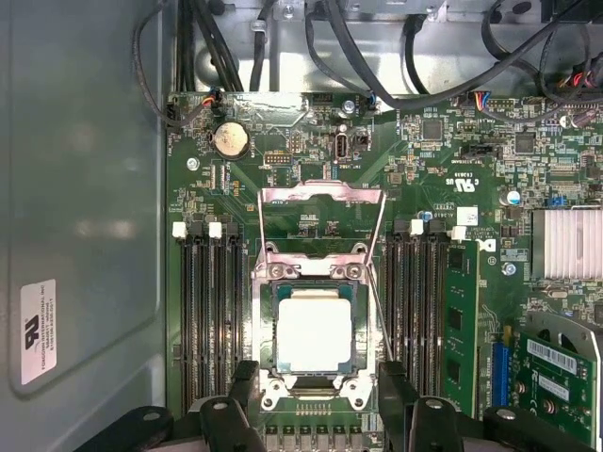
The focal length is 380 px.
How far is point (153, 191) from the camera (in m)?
0.21
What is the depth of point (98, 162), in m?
0.15
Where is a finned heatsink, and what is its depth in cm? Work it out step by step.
Position in the image: (568, 235)
Edges: (567, 210), (567, 278)
Size in the image = 278 - 210 = 68 px
Actual size: about 4.0 cm
Depth = focal length * actual size / size in the image = 380 * 4.0 / 68 = 22.4 cm
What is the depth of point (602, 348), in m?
0.16
